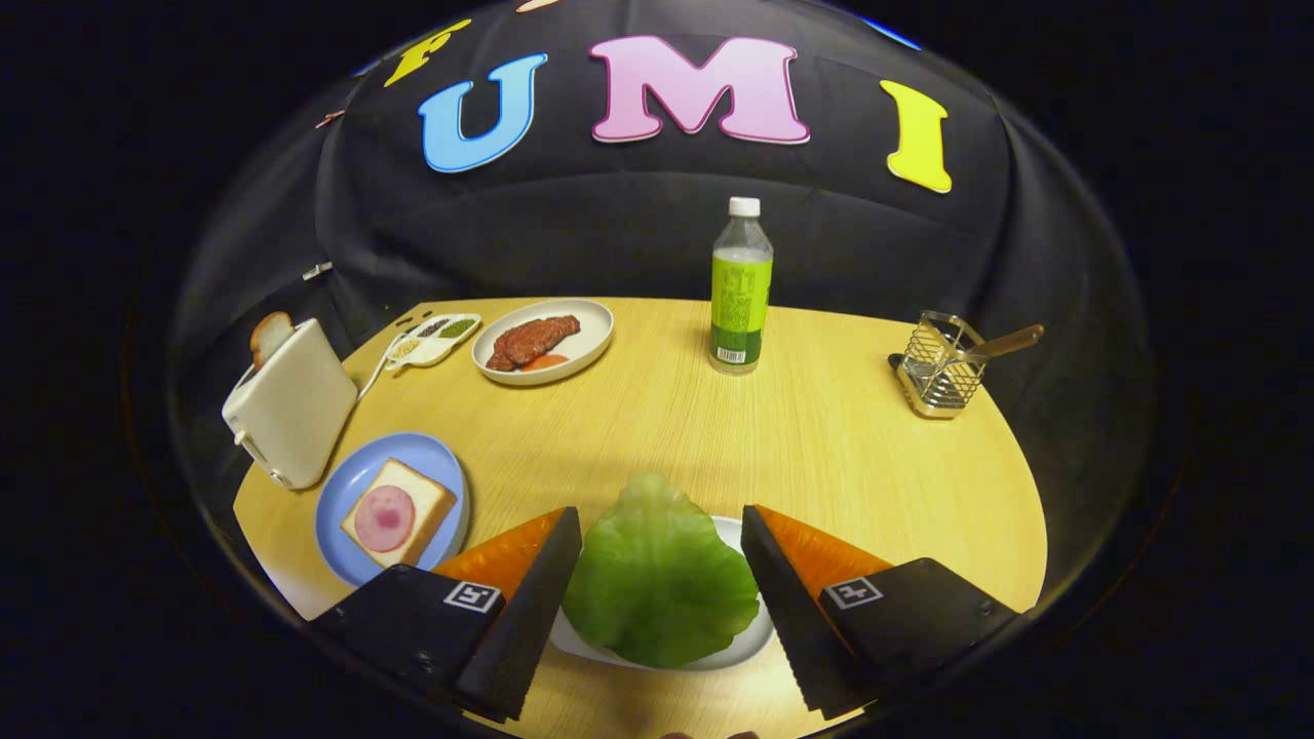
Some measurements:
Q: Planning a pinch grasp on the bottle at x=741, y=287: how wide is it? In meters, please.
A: 0.058 meters
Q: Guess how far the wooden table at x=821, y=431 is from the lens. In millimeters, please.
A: 303 millimeters
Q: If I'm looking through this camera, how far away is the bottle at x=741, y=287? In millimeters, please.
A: 304 millimeters
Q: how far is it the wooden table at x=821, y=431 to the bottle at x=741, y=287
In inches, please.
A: 7.0 inches
